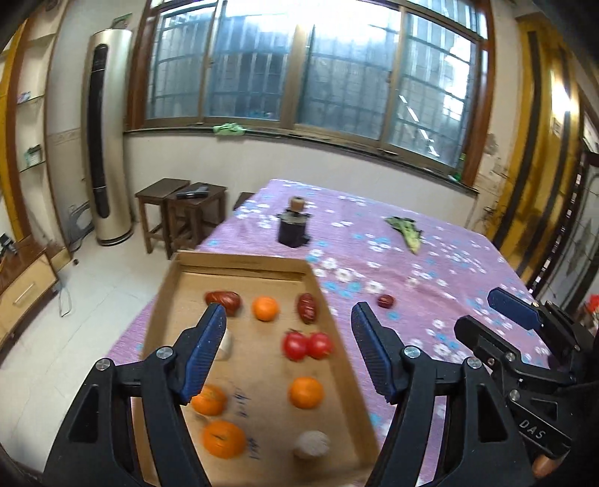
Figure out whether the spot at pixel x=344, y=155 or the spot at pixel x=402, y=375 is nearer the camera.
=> the spot at pixel x=402, y=375
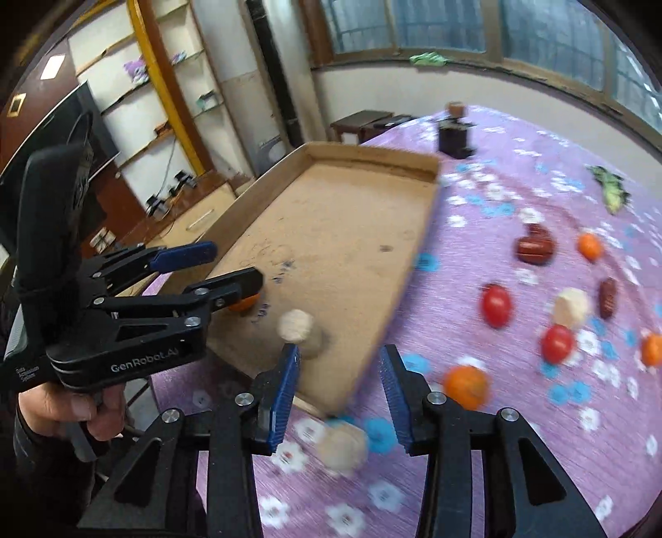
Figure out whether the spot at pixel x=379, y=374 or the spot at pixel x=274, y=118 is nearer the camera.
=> the spot at pixel x=379, y=374
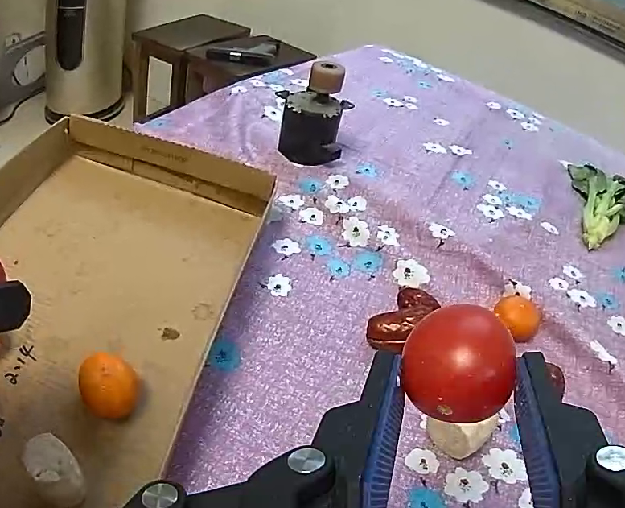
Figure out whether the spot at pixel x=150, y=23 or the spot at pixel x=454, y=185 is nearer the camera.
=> the spot at pixel x=454, y=185
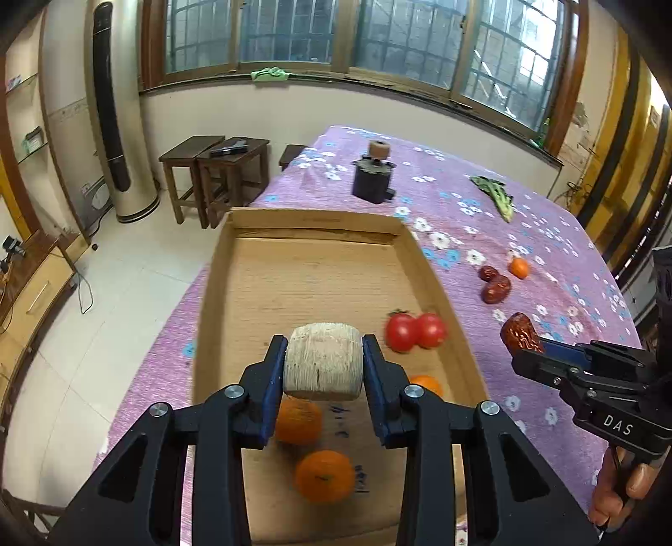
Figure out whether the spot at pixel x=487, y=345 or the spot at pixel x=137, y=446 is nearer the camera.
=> the spot at pixel x=137, y=446
